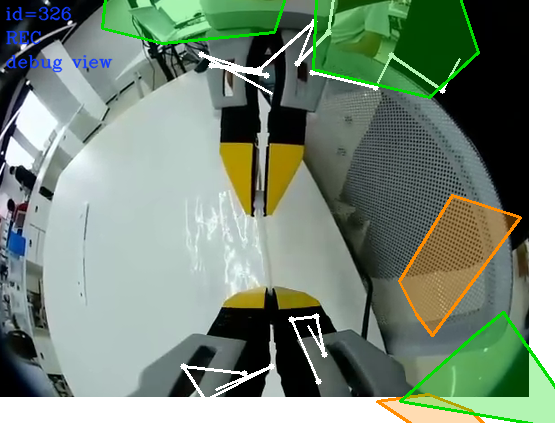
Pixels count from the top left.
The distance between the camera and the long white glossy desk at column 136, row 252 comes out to 28.6cm.
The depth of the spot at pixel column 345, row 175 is 26.2cm.
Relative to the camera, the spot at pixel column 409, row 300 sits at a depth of 16.5cm.
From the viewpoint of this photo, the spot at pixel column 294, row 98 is 10.2cm away.
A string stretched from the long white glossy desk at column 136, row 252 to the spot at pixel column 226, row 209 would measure 19.9cm.
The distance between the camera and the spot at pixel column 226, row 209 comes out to 28.5cm.
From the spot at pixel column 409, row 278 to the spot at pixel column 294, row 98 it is 24.2cm.
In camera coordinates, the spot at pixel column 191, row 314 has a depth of 22.4cm.
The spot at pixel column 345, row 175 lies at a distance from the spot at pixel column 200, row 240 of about 23.8cm.
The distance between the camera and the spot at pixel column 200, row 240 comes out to 27.2cm.
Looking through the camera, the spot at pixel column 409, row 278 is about 17.3cm away.
